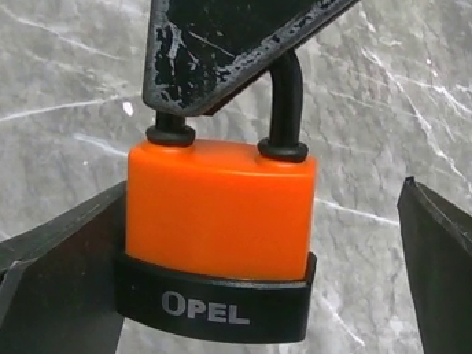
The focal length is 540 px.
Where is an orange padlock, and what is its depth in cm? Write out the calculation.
Position in the image: (216, 268)
Edge pixels: (128, 197), (313, 197)
Size in pixels = 313 - 128 = 185 px
True size ≈ 4.1 cm
Depth = focal length · true size / size in pixels = 540 · 4.1 / 185 = 12.0 cm
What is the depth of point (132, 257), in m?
0.122
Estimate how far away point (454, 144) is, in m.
0.413
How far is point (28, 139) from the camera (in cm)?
27.9
